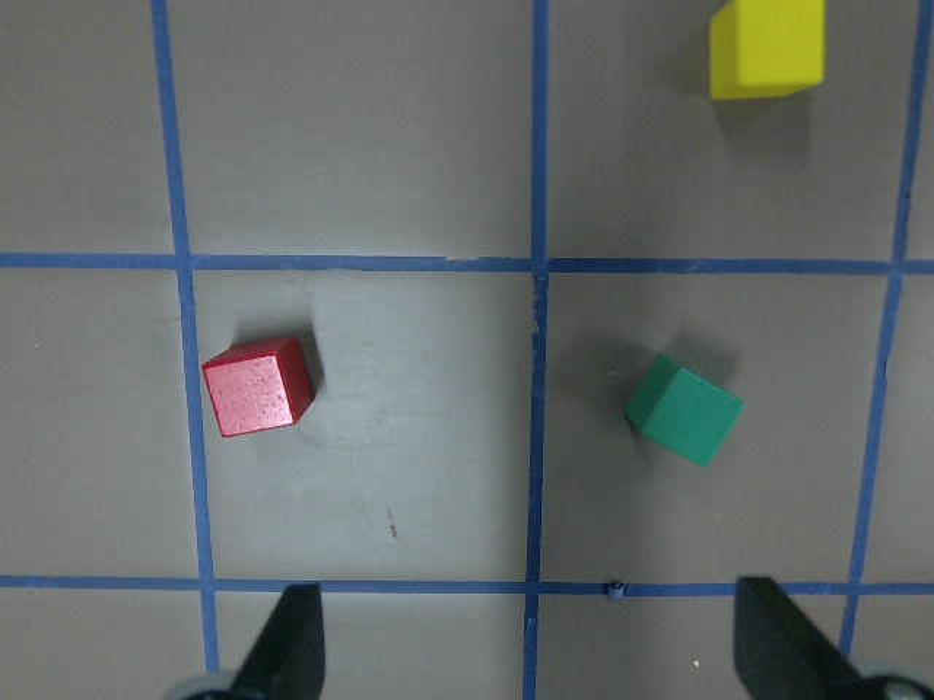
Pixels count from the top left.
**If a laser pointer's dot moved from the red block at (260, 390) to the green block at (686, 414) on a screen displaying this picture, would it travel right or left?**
right

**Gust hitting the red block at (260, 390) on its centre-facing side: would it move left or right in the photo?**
left

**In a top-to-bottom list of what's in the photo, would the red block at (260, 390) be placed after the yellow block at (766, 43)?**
yes

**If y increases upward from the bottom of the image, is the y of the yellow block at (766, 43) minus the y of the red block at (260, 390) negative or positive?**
positive

